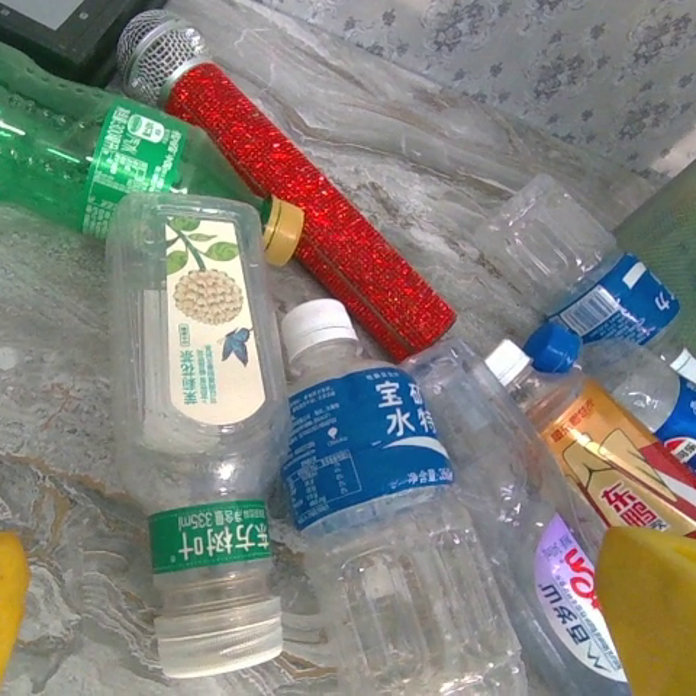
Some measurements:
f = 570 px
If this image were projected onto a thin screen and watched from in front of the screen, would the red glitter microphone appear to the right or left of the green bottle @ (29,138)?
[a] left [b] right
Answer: b
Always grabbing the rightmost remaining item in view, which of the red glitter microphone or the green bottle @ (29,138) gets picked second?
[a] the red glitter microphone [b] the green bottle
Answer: b
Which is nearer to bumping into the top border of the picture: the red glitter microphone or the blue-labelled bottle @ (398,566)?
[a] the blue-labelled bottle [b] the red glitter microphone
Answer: b
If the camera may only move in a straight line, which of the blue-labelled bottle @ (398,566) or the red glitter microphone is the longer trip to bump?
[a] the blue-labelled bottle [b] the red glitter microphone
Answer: b
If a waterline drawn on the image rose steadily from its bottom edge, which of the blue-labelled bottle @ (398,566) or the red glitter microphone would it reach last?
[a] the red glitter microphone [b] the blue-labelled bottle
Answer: a
